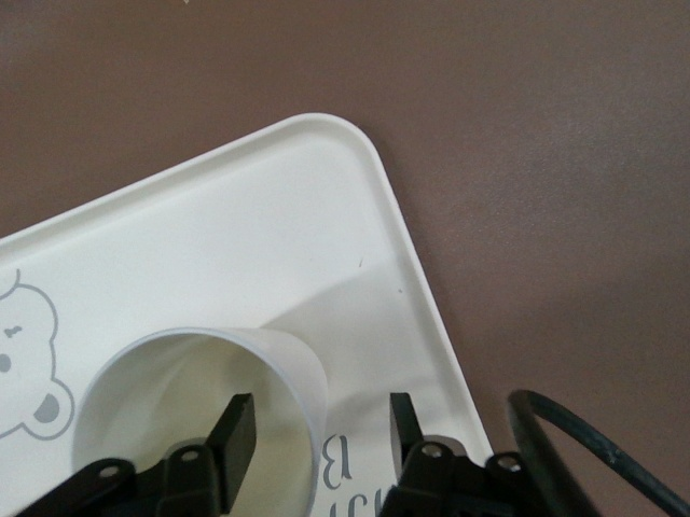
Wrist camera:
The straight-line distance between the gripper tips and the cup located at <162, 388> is 64 mm.
